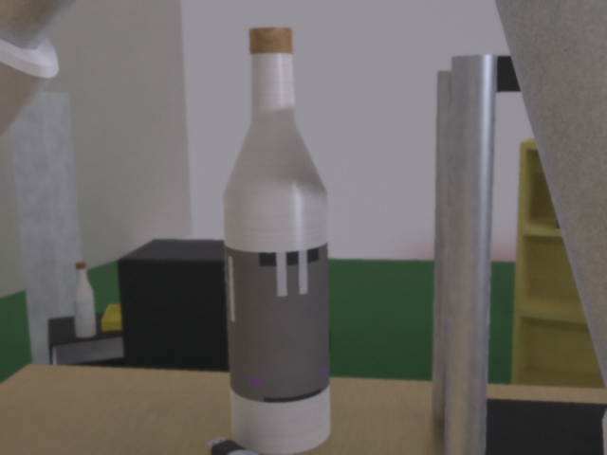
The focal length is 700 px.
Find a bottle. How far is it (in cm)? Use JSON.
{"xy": [276, 268], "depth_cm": 48.1}
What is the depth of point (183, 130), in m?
5.82
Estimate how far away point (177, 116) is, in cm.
573.2
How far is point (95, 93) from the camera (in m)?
4.84
